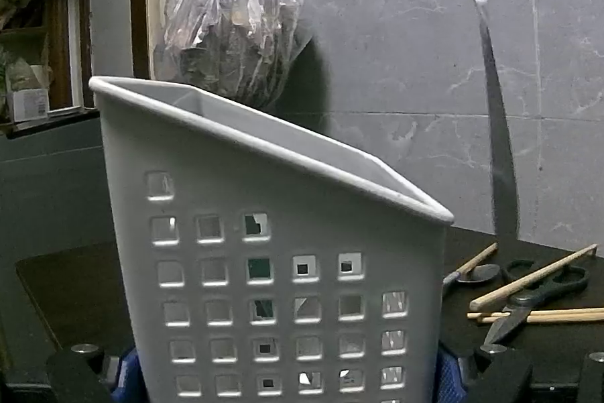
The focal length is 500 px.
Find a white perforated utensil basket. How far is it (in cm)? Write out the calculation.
Location: (282, 263)
Opposite edges: (122, 276), (443, 264)
Apparent size = √((443 − 122)² + (276 − 264)²) = 321 px
Actual size ≈ 7.0 cm
Depth = focal length × actual size / apparent size = 500 × 7.0 / 321 = 10.9 cm
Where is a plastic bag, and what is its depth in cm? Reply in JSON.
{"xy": [234, 41], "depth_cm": 62.9}
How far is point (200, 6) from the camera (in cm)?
62.4
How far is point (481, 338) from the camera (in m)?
0.330
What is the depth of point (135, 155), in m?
0.099
